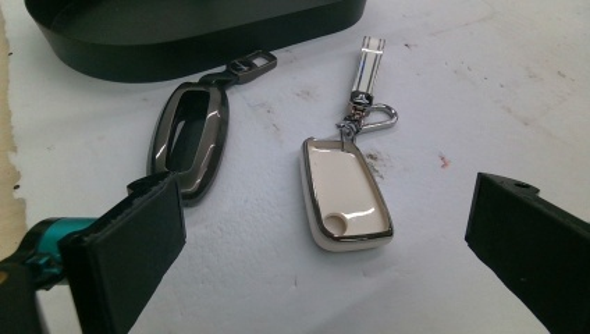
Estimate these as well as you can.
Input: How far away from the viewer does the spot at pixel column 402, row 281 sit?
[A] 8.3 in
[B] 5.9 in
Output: B
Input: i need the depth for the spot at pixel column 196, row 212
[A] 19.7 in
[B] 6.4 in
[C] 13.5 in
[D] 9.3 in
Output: B
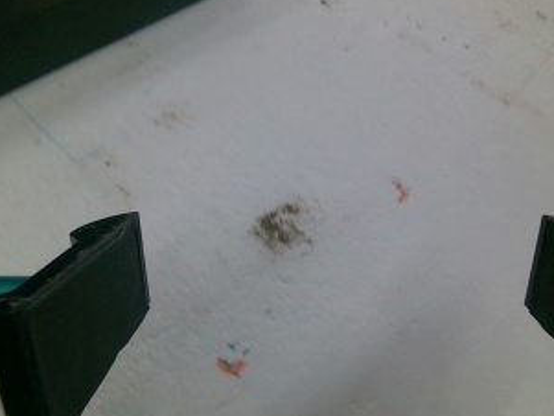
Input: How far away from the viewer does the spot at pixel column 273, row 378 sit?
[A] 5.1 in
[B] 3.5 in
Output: A
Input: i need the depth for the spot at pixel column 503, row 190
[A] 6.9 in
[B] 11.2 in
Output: A
